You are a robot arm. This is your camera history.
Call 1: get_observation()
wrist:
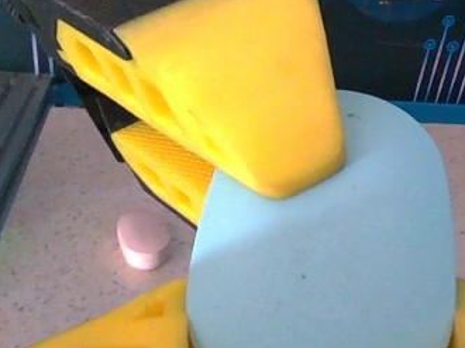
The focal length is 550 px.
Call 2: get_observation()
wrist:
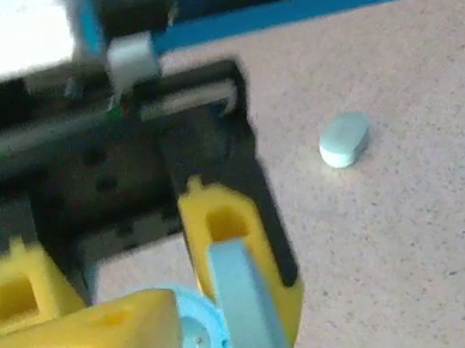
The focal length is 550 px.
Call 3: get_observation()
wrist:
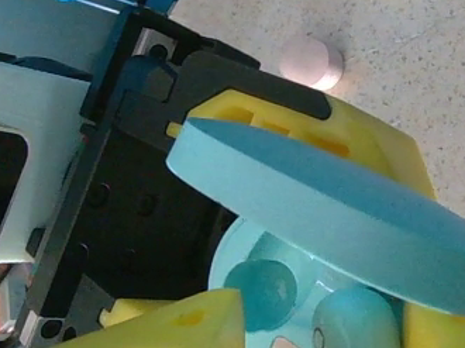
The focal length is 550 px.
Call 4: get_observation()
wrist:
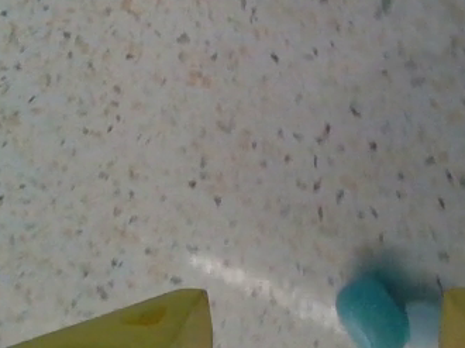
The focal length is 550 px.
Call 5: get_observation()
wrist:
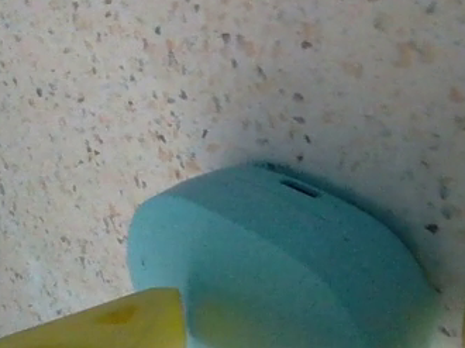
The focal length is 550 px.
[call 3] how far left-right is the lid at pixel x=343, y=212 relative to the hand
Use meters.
Right: 0.002 meters.

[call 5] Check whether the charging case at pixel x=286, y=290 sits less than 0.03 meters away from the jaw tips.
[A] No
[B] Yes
B

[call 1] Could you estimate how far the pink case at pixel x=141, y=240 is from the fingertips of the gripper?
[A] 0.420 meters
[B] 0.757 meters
A

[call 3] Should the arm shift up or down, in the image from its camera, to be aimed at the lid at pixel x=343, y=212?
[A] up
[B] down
A

